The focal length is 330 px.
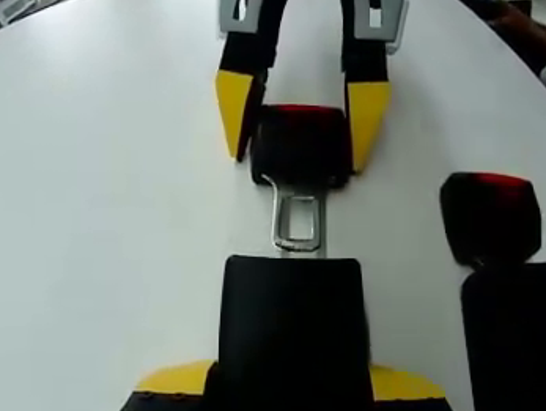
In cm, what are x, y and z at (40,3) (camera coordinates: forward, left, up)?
(252.1, 261.5, 224.2)

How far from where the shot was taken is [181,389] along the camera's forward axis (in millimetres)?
84

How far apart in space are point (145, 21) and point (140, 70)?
0.421 feet

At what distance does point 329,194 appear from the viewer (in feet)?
0.570

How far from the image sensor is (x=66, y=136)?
21.2 centimetres

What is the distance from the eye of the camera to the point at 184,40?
28.8cm

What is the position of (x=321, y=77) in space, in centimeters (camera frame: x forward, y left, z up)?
(24.0, -3.7, 9.8)

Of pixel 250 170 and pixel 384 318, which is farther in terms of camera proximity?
pixel 250 170

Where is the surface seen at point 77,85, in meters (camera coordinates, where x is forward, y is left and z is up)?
(0.254, 0.179, 0.109)

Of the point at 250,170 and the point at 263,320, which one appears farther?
the point at 250,170

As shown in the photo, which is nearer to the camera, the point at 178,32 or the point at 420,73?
the point at 420,73

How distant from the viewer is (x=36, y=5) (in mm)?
2480

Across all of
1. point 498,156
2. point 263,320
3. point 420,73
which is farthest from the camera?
point 420,73

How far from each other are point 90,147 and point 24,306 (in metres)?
0.115

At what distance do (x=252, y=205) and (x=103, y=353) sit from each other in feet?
0.341

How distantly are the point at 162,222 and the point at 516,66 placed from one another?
15.22 inches

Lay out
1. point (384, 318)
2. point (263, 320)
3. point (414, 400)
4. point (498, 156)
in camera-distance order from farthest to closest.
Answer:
point (498, 156) → point (384, 318) → point (263, 320) → point (414, 400)

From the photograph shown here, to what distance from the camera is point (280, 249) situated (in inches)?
6.13

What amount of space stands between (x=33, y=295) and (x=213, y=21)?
0.307 m

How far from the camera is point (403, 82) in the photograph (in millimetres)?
239

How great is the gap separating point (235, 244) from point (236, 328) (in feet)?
0.190

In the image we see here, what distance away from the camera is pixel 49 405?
0.352ft

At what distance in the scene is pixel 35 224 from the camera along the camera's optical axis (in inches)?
6.52
